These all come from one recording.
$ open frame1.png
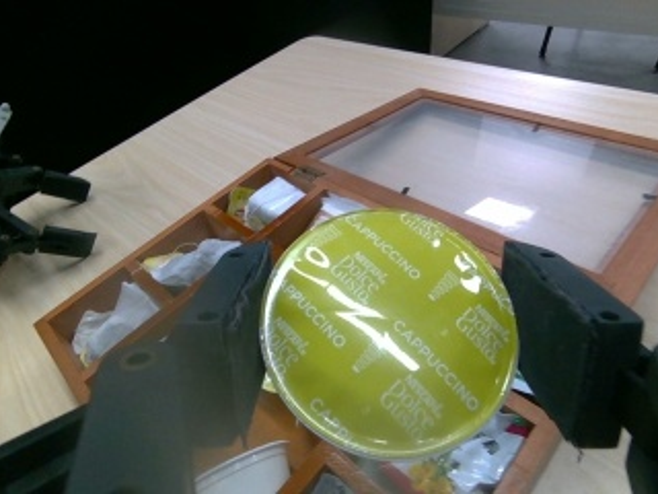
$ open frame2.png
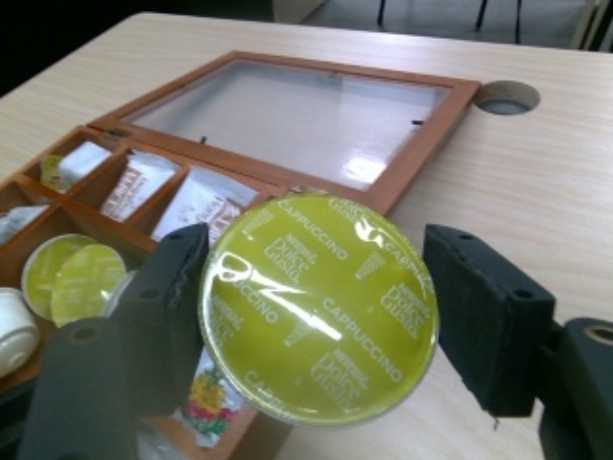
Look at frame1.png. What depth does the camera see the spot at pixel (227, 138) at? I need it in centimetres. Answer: 50 cm
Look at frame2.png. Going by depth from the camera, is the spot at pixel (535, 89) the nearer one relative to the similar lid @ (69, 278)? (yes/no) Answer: No
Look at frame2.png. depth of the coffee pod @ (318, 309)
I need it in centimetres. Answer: 8 cm
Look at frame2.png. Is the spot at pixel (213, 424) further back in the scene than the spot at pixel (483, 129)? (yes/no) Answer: No
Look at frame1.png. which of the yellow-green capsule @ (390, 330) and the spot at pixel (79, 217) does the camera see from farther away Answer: The spot at pixel (79, 217)
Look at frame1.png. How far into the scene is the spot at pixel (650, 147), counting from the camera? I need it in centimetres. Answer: 32 cm
